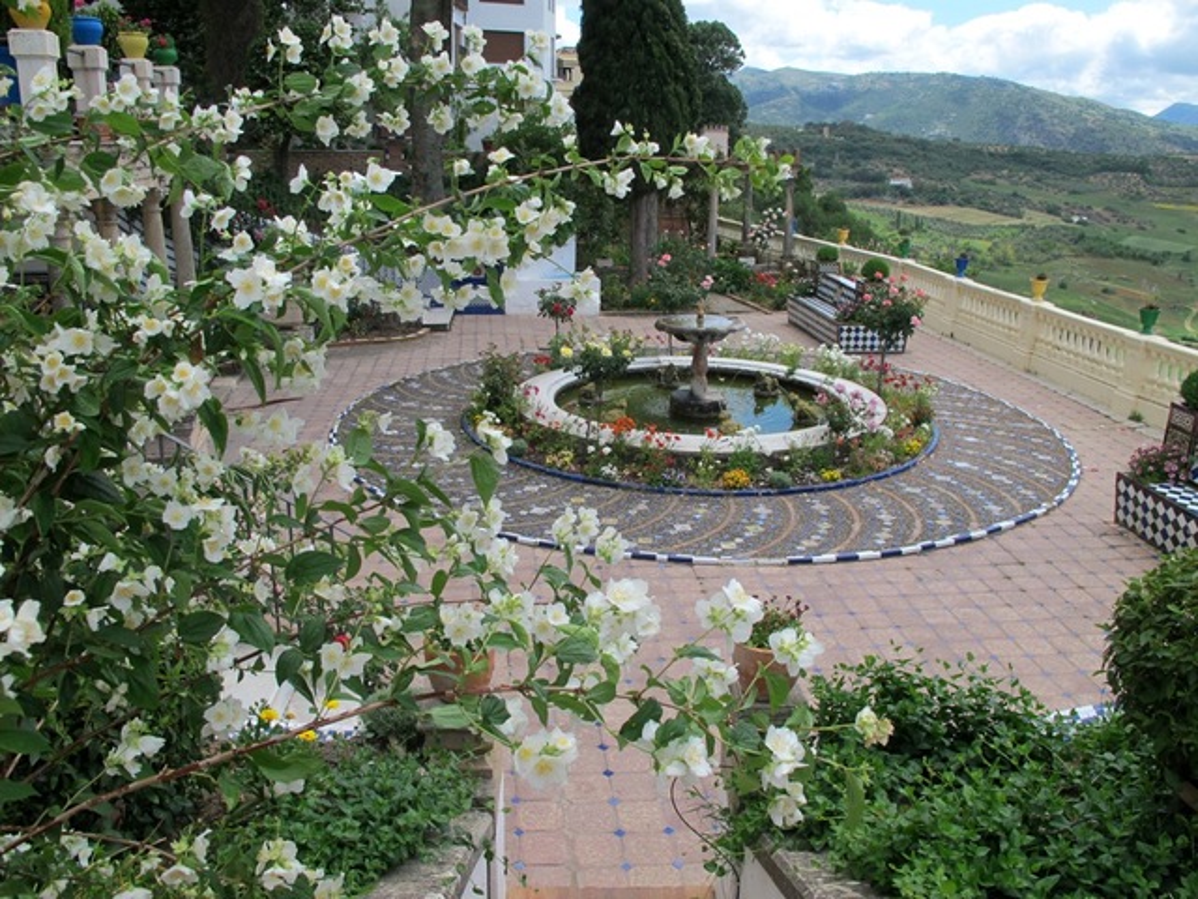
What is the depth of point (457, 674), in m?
2.146
